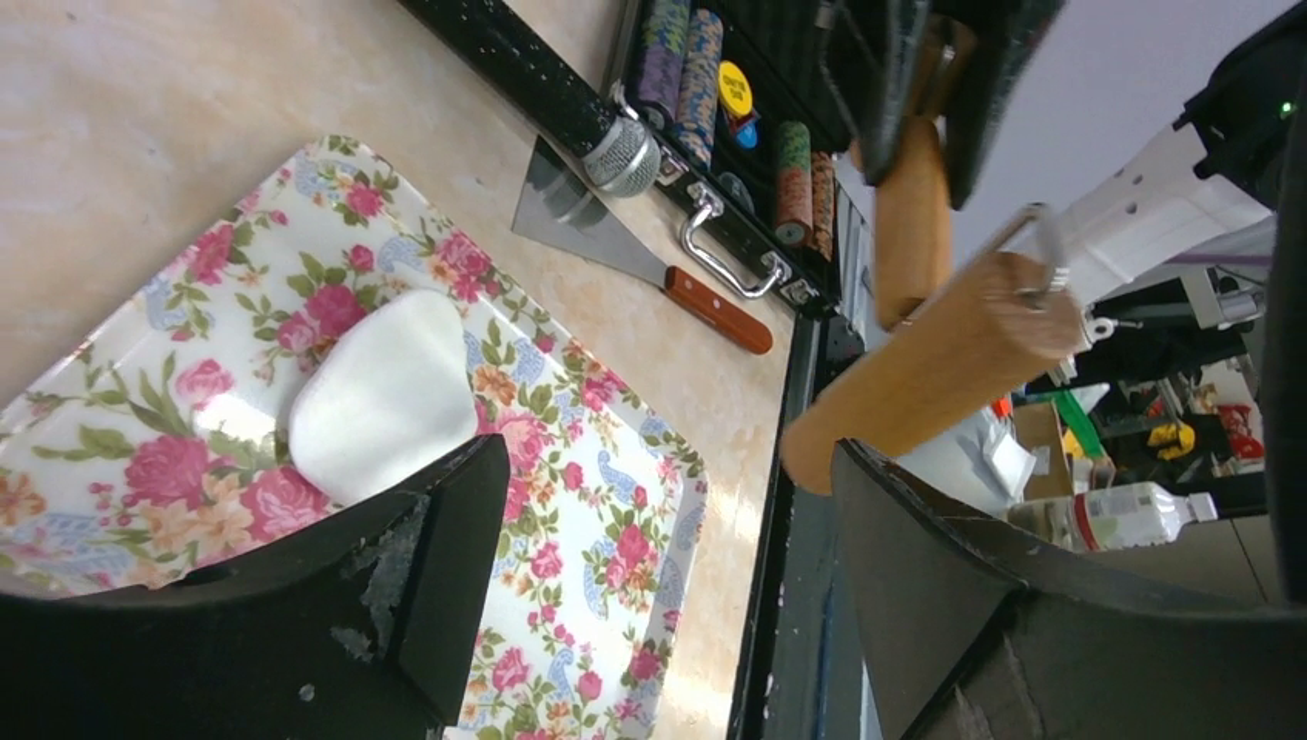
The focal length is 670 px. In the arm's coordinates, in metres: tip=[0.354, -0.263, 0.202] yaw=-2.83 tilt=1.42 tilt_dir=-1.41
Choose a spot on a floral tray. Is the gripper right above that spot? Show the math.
Floral tray: at (151, 484)
Where the gripper would land: (342, 569)
Gap right in the image ≈ -0.070 m
Gap up in the image ≈ 0.017 m
Image right, in the arm's axes = (cos(yaw), sin(yaw)) = (cos(-2.83), sin(-2.83)) = (-0.952, -0.307)
Image up, in the arm's axes = (-sin(yaw), cos(yaw)) = (0.307, -0.952)
Move = gap right × image right + gap up × image up = -0.070 × (-0.952, -0.307) + 0.017 × (0.307, -0.952) = (0.072, 0.005) m
New position = tip + move = (0.354, -0.263) + (0.072, 0.005) = (0.426, -0.258) m
Length of the move = √(0.072² + 0.005²) = 0.072 m
Lined up (within 0.02 m)? 0.072 ≥ 0.02, so no
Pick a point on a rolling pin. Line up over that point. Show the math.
Rolling pin: at (914, 230)
Where the gripper would land: (342, 569)
Gap right in the image ≈ 0.079 m
Gap up in the image ≈ 0.088 m
Image right, in the arm's axes = (cos(yaw), sin(yaw)) = (cos(-2.83), sin(-2.83)) = (-0.952, -0.307)
Image up, in the arm's axes = (-sin(yaw), cos(yaw)) = (0.307, -0.952)
Move = gap right × image right + gap up × image up = 0.079 × (-0.952, -0.307) + 0.088 × (0.307, -0.952) = (-0.048, -0.108) m
New position = tip + move = (0.354, -0.263) + (-0.048, -0.108) = (0.306, -0.371) m
Length of the move = √((-0.048)² + (-0.108)²) = 0.118 m
Lined up already (within 0.02 m)? 0.118 ≥ 0.02, so no
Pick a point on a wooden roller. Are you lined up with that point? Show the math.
Wooden roller: at (982, 339)
Where the gripper would land: (342, 569)
Gap right in the image ≈ 0.047 m
Gap up in the image ≈ 0.025 m
Image right, in the arm's axes = (cos(yaw), sin(yaw)) = (cos(-2.83), sin(-2.83)) = (-0.952, -0.307)
Image up, in the arm's axes = (-sin(yaw), cos(yaw)) = (0.307, -0.952)
Move = gap right × image right + gap up × image up = 0.047 × (-0.952, -0.307) + 0.025 × (0.307, -0.952) = (-0.037, -0.038) m
New position = tip + move = (0.354, -0.263) + (-0.037, -0.038) = (0.317, -0.301) m
Length of the move = √((-0.037)² + (-0.038)²) = 0.053 m
Lined up (within 0.02 m)? 0.053 ≥ 0.02, so no
